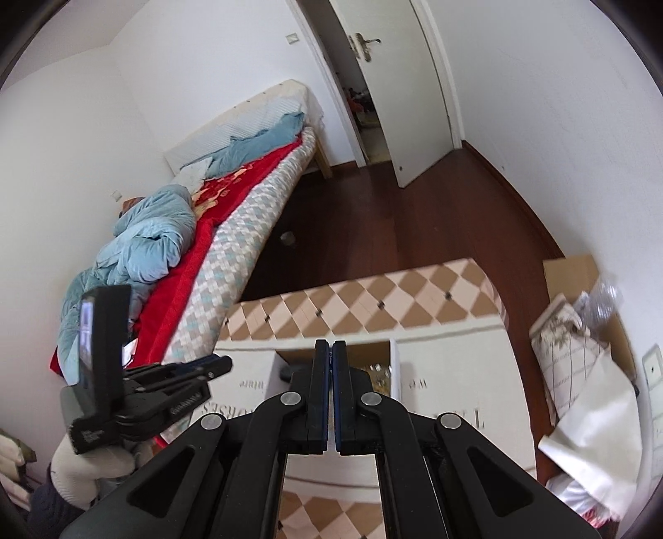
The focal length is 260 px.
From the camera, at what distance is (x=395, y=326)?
41.0cm

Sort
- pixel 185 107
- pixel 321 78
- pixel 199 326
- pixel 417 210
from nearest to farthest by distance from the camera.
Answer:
pixel 199 326
pixel 417 210
pixel 321 78
pixel 185 107

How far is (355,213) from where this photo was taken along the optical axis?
5.111 ft

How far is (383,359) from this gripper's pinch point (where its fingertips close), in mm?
251

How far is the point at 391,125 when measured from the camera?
4.295 ft

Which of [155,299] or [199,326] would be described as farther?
[155,299]

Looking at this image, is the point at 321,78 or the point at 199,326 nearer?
the point at 199,326

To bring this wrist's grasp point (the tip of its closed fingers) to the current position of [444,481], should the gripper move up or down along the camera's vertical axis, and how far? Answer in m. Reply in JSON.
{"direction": "down", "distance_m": 0.018}

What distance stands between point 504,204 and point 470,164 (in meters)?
0.57

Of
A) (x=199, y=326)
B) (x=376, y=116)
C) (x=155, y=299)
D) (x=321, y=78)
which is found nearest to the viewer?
(x=199, y=326)

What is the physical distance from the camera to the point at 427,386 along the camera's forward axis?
0.32 m

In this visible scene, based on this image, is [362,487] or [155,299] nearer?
[362,487]

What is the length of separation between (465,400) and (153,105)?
9.897ft

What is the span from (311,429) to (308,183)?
2.30 metres

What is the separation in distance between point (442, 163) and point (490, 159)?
0.43m

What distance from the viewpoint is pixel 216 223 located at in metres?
0.89

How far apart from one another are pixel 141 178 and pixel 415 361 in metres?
2.62

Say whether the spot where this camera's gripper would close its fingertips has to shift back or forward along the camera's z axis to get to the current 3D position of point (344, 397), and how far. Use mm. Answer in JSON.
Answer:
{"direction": "back", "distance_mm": 47}

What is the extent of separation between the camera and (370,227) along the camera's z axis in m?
1.40

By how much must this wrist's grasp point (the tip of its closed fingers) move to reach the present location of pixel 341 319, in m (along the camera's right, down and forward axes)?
(0.020, 0.032, 0.330)

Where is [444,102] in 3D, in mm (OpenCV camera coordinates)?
(894, -1406, 1489)

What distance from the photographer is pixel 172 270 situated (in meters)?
0.78

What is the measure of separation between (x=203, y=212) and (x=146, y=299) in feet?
2.16

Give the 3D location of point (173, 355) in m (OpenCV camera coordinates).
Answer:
(-0.385, 0.181, 0.524)

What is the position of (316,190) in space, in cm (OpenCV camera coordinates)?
(-11.0, -74.6, 201.1)

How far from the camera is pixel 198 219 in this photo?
1.13 meters

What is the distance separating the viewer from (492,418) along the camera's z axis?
9.86 inches
